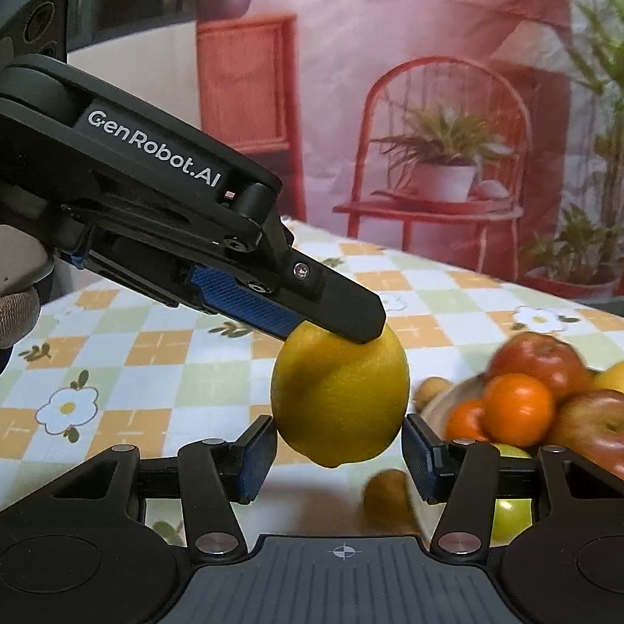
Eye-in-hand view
Let's figure out how wide the large lemon at (341, 394) is. Roughly is fine. 45 millimetres
How far back from the lens is the red apple at (599, 424)? Roughly is fine. 156 millimetres
For this image, determine the depth of the bowl. Roughly is fine. 241 millimetres
What's the 3D distance the bowl at (463, 392) to the red apple at (599, 424)? Roughly is fine. 95 millimetres
How much distance separates the camera from the large lemon at (341, 394)? Roughly is fine. 125 millimetres
